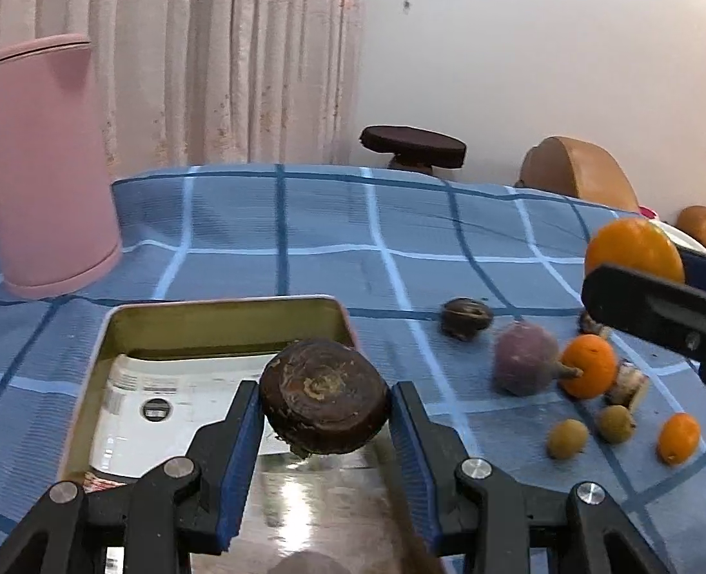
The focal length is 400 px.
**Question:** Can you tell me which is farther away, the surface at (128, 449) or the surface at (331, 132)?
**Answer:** surface at (331, 132)

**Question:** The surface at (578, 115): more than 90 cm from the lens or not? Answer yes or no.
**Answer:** Yes.

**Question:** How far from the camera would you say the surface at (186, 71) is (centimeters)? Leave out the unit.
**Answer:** 113

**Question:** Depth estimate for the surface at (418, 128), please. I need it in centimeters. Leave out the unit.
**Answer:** 251

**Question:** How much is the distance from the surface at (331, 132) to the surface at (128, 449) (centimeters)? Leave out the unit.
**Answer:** 238

